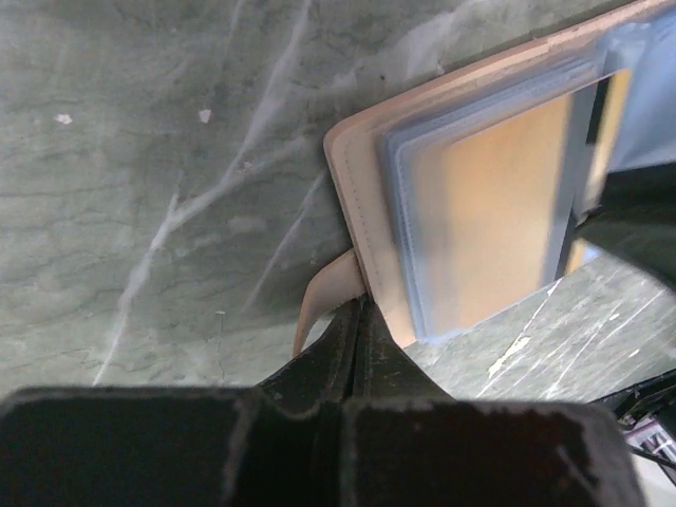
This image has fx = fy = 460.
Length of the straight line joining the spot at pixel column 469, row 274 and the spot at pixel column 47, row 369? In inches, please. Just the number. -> 4.7
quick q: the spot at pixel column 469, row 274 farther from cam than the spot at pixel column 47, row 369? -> yes
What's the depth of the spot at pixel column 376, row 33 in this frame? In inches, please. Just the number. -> 3.6
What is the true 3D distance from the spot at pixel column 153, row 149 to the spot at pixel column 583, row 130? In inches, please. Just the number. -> 4.2
